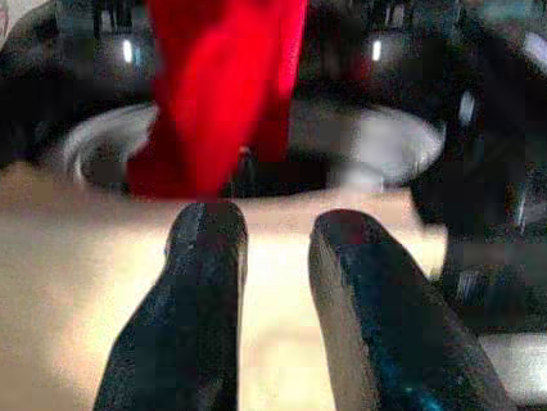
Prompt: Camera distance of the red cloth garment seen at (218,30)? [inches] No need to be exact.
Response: 17

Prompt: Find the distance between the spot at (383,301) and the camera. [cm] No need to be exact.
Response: 7

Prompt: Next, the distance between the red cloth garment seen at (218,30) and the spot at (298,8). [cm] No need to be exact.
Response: 8

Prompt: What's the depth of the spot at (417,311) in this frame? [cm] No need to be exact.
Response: 7

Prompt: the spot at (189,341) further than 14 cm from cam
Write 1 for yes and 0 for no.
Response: 0

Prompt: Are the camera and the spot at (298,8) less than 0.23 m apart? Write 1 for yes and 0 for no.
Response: 0

